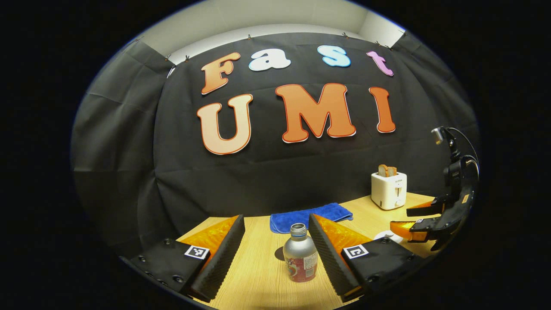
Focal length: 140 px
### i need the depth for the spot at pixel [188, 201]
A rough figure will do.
47 cm

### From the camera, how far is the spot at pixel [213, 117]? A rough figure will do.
44 cm

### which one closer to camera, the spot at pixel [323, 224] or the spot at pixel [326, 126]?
the spot at pixel [323, 224]

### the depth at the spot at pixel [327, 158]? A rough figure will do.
44 cm

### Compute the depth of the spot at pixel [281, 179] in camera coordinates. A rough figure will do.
46 cm

